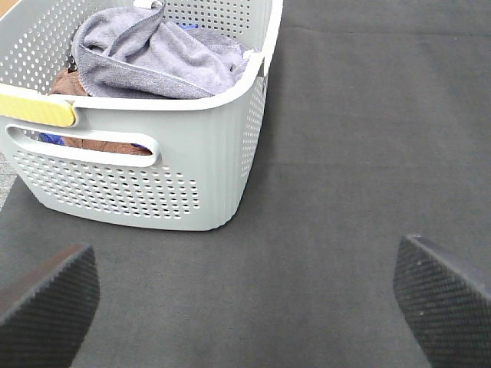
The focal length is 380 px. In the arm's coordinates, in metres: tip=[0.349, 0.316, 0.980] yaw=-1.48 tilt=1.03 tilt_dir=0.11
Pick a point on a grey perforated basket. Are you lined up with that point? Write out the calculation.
Grey perforated basket: pixel (153, 184)
Where the gripper would land if it went straight down: below the picture
Gap right in the picture ≈ -0.080 m
Gap up in the picture ≈ 0.142 m
Picture right, in the arm's axes = (cos(yaw), sin(yaw)) = (cos(-1.48), sin(-1.48)) = (0.091, -0.996)
Picture up, in the arm's axes = (-sin(yaw), cos(yaw)) = (0.996, 0.091)
Move = gap right · picture right + gap up · picture up = -0.080 · (0.091, -0.996) + 0.142 · (0.996, 0.091) = (0.134, 0.093) m
New position = tip + move = (0.349, 0.316) + (0.134, 0.093) = (0.483, 0.409) m
Distance to move = √(0.134² + 0.093²) = 0.163 m
Lined up (within 0.02 m)? 0.163 ≥ 0.02, so no
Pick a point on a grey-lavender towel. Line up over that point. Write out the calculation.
Grey-lavender towel: pixel (153, 57)
Where the gripper would land if it went straight down: below the picture
Gap right in the picture ≈ -0.125 m
Gap up in the picture ≈ 0.383 m
Picture right, in the arm's axes = (cos(yaw), sin(yaw)) = (cos(-1.48), sin(-1.48)) = (0.091, -0.996)
Picture up, in the arm's axes = (-sin(yaw), cos(yaw)) = (0.996, 0.091)
Move = gap right · picture right + gap up · picture up = -0.125 · (0.091, -0.996) + 0.383 · (0.996, 0.091) = (0.370, 0.159) m
New position = tip + move = (0.349, 0.316) + (0.370, 0.159) = (0.719, 0.475) m
Distance to move = √(0.370² + 0.159²) = 0.403 m
Already lined up (within 0.02 m)? 0.403 ≥ 0.02, so no
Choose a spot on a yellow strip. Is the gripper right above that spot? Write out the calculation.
Yellow strip: pixel (39, 110)
Where the gripper would land if it went straight down: below the picture
Gap right in the picture ≈ -0.138 m
Gap up in the picture ≈ 0.138 m
Picture right, in the arm's axes = (cos(yaw), sin(yaw)) = (cos(-1.48), sin(-1.48)) = (0.091, -0.996)
Picture up, in the arm's axes = (-sin(yaw), cos(yaw)) = (0.996, 0.091)
Move = gap right · picture right + gap up · picture up = -0.138 · (0.091, -0.996) + 0.138 · (0.996, 0.091) = (0.125, 0.150) m
New position = tip + move = (0.349, 0.316) + (0.125, 0.150) = (0.474, 0.466) m
Distance to move = √(0.125² + 0.150²) = 0.195 m
Lined up (within 0.02 m)? 0.195 ≥ 0.02, so no
